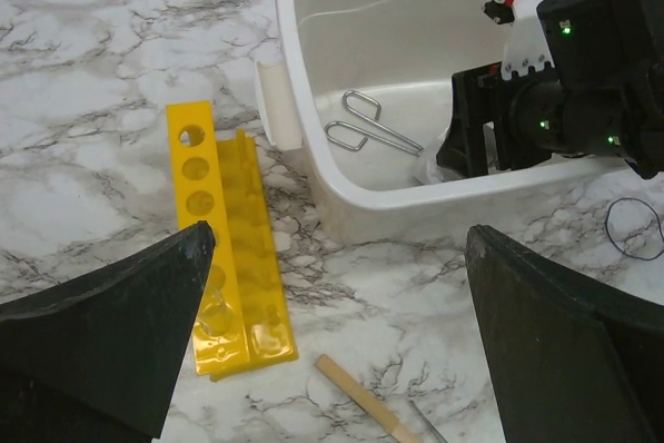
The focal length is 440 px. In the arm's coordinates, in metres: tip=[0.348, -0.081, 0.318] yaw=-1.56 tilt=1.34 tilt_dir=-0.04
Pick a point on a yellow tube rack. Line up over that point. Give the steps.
Yellow tube rack: pixel (243, 328)
Going straight down, the gripper lands at: (294, 338)
Error right in the image ≈ -0.042 m
Error up in the image ≈ -0.004 m
Image right, in the arm's axes = (cos(yaw), sin(yaw)) = (cos(-1.56), sin(-1.56)) = (0.011, -1.000)
Image up, in the arm's axes = (-sin(yaw), cos(yaw)) = (1.000, 0.011)
Move = error right × image right + error up × image up = -0.042 × (0.011, -1.000) + (-0.004) × (1.000, 0.011) = (-0.004, 0.042) m
New position = tip + move = (0.348, -0.081) + (-0.004, 0.042) = (0.344, -0.039) m
Distance to move = √((-0.004)² + 0.042²) = 0.042 m
Lined up before moving (within 0.02 m)? 0.042 ≥ 0.02, so no
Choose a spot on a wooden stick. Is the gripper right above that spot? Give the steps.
Wooden stick: pixel (325, 364)
Going straight down, the gripper lands at: (294, 338)
Error right in the image ≈ 0.029 m
Error up in the image ≈ -0.022 m
Image right, in the arm's axes = (cos(yaw), sin(yaw)) = (cos(-1.56), sin(-1.56)) = (0.011, -1.000)
Image up, in the arm's axes = (-sin(yaw), cos(yaw)) = (1.000, 0.011)
Move = error right × image right + error up × image up = 0.029 × (0.011, -1.000) + (-0.022) × (1.000, 0.011) = (-0.022, -0.029) m
New position = tip + move = (0.348, -0.081) + (-0.022, -0.029) = (0.326, -0.110) m
Distance to move = √((-0.022)² + (-0.029)²) = 0.036 m
Lined up (within 0.02 m)? 0.036 ≥ 0.02, so no
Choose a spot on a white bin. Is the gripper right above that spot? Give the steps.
White bin: pixel (384, 28)
Going straight down, the gripper lands at: (294, 338)
Error right in the image ≈ 0.068 m
Error up in the image ≈ 0.293 m
Image right, in the arm's axes = (cos(yaw), sin(yaw)) = (cos(-1.56), sin(-1.56)) = (0.011, -1.000)
Image up, in the arm's axes = (-sin(yaw), cos(yaw)) = (1.000, 0.011)
Move = error right × image right + error up × image up = 0.068 × (0.011, -1.000) + 0.293 × (1.000, 0.011) = (0.294, -0.065) m
New position = tip + move = (0.348, -0.081) + (0.294, -0.065) = (0.642, -0.146) m
Distance to move = √(0.294² + (-0.065)²) = 0.301 m
Lined up (within 0.02 m)? 0.301 ≥ 0.02, so no
